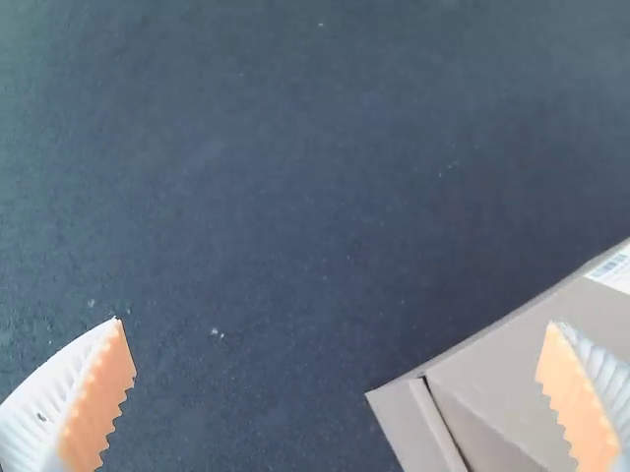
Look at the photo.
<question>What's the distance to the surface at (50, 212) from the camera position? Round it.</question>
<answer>29 centimetres</answer>
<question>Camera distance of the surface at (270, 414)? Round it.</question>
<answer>28 centimetres</answer>
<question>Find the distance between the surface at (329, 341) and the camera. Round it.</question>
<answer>30 centimetres</answer>
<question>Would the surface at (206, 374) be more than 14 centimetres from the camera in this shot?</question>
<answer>Yes</answer>
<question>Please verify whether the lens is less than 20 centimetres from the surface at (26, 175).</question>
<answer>No</answer>
